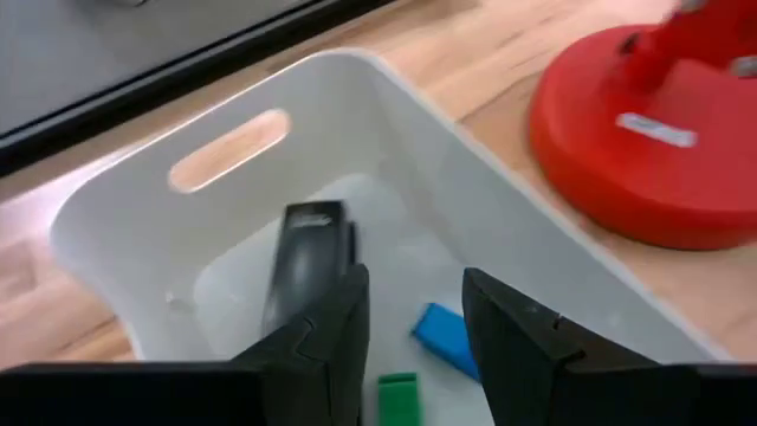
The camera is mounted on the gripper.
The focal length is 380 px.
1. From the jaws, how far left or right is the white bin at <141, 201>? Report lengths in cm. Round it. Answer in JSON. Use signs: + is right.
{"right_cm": -10}
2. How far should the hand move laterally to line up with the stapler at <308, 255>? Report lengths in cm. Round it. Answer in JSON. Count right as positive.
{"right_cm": -4}
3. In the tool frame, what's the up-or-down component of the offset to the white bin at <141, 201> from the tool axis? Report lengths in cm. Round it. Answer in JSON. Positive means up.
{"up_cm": 1}
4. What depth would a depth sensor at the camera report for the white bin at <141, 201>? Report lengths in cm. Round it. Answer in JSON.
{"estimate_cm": 15}
